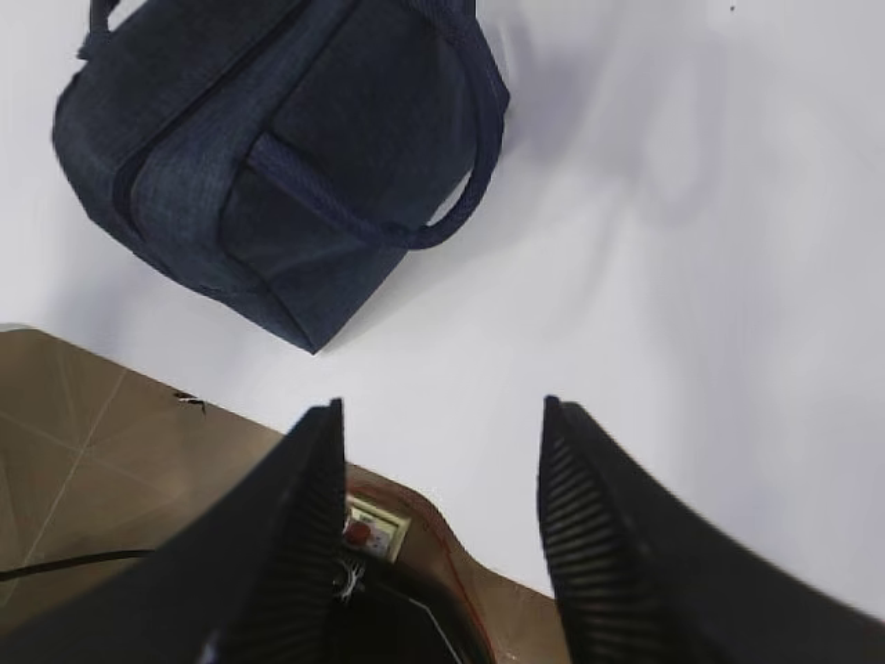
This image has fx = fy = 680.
> What's the horizontal offset of the handle seen at <274, 159> from the tool tip in this view? Measure in cm.
left 7.1
> What's the approach distance from the fingertips to the handle seen at <274, 159>? Measure in cm. Just the number.
21.3
